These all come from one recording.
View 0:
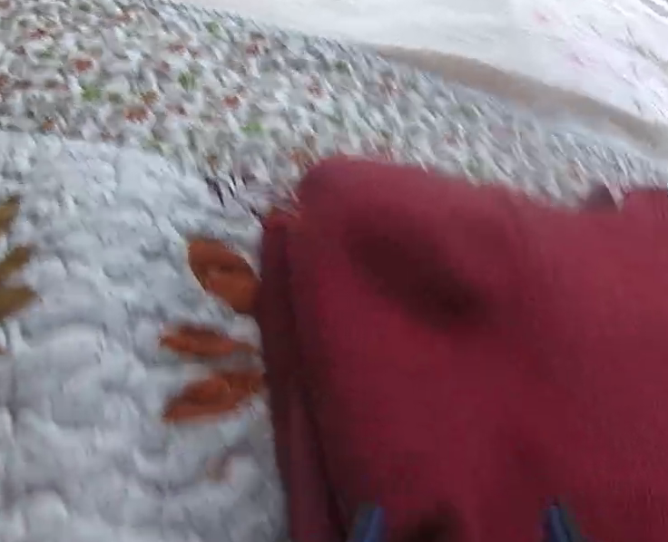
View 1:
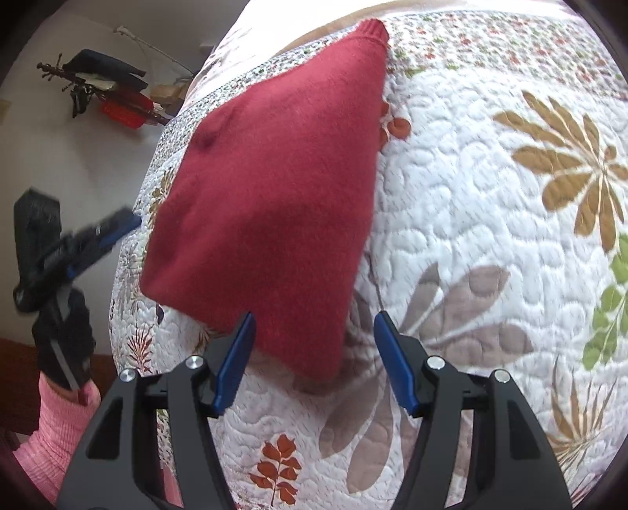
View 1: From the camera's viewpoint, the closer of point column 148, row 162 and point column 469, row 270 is point column 469, row 270.
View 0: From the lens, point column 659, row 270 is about 26.7 cm away.
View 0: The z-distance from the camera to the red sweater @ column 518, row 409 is 18.8 cm.
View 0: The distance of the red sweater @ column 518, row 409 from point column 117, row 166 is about 21.5 cm.
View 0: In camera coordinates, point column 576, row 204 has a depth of 36.9 cm.
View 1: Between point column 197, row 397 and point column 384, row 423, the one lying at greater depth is point column 384, row 423.
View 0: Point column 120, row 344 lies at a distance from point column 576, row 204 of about 31.1 cm.
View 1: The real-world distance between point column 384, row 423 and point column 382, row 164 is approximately 18.4 cm.
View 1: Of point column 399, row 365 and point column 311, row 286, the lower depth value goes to point column 399, row 365.
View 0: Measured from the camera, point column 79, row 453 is 17.7 cm away.
